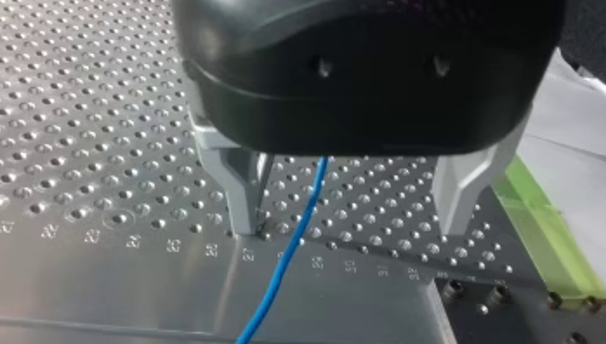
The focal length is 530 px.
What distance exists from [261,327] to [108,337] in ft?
0.23

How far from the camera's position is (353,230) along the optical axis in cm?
32.7

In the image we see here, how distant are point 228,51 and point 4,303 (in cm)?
19.9

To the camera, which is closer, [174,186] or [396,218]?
[174,186]

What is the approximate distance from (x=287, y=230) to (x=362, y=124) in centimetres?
22.3

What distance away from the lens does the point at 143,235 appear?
0.28 m

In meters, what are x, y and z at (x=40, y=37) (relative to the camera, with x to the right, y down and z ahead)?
(-0.199, -0.102, 0.409)

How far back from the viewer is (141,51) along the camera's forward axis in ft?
1.42

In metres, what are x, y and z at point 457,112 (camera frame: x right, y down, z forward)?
(0.027, -0.010, 0.092)

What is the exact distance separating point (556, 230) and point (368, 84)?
1.172 feet

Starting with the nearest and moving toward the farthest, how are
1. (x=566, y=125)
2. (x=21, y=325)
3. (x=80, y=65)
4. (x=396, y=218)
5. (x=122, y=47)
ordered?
1. (x=21, y=325)
2. (x=396, y=218)
3. (x=80, y=65)
4. (x=122, y=47)
5. (x=566, y=125)

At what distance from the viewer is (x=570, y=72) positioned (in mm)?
803

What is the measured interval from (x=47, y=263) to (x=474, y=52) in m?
0.23

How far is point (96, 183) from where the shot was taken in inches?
11.83

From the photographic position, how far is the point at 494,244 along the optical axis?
356 mm

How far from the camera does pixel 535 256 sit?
0.36m

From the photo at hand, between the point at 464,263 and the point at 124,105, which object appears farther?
the point at 124,105

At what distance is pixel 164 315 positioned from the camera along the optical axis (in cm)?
24.3

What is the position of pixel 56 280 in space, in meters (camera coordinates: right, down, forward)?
(-0.113, 0.050, 0.243)

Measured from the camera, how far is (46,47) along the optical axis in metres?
0.40

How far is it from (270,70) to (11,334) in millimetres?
194

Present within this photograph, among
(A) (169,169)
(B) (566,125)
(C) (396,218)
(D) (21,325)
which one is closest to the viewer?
(D) (21,325)

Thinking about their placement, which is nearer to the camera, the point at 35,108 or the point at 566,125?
the point at 35,108
